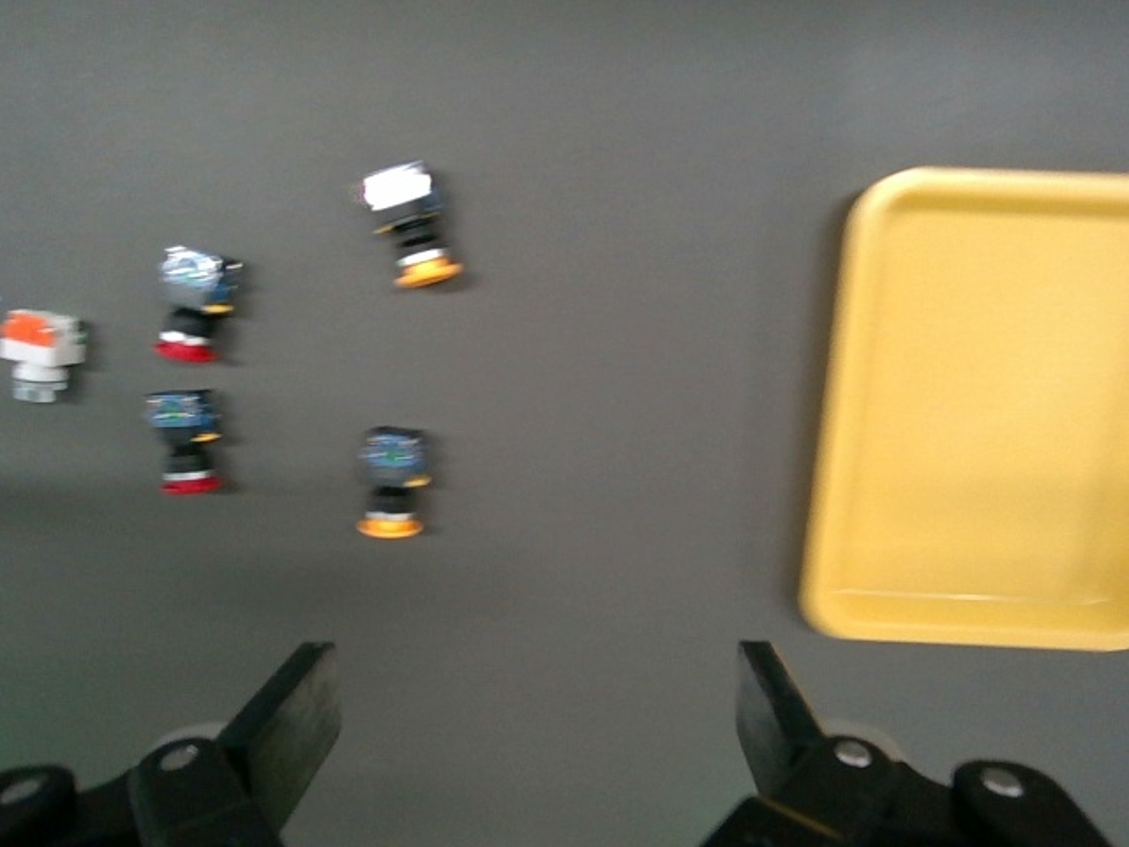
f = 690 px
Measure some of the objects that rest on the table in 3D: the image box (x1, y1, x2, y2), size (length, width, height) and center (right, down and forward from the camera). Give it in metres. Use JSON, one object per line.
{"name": "small black toy figure", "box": [153, 245, 243, 364], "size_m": [0.076, 0.043, 0.028], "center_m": [-0.259, -0.083, 0.484]}
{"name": "small black toy figure", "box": [358, 427, 430, 538], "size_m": [0.080, 0.047, 0.029], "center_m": [-0.122, 0.041, 0.505]}
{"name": "small black toy figure", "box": [146, 390, 222, 494], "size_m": [0.076, 0.042, 0.027], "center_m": [-0.276, 0.012, 0.506]}

